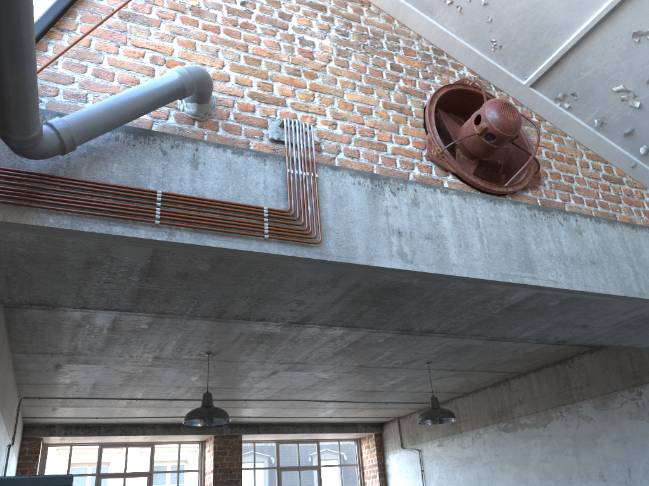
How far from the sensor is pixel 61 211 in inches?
105

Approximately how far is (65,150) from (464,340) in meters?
5.17

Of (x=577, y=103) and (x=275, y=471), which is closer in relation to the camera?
(x=577, y=103)

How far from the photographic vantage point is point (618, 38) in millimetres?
4168

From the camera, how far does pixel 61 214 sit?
2.66 m

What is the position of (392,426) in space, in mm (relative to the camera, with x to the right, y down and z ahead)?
(1405, 3784, 11590)

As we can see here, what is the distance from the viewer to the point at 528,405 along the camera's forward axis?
8290 mm

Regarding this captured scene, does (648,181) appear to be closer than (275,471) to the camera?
Yes

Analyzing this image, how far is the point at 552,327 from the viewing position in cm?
470

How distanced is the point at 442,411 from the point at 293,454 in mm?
5766

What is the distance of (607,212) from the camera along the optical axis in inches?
183

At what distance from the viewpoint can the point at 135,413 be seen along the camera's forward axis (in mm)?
9146

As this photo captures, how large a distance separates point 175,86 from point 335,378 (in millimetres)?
5719

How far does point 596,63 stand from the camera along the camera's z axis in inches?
172

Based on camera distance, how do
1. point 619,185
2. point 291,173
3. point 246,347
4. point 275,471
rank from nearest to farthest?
point 291,173, point 619,185, point 246,347, point 275,471

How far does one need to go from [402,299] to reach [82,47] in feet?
8.29

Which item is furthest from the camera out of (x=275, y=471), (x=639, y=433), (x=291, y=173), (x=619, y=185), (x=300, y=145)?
(x=275, y=471)

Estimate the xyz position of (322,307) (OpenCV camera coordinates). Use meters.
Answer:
(-0.02, 0.44, 3.86)

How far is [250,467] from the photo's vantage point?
37.3ft

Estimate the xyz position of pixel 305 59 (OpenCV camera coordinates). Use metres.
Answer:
(-0.13, -1.30, 3.97)

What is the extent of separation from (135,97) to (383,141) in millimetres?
1753

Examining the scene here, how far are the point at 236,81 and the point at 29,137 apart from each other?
5.08ft
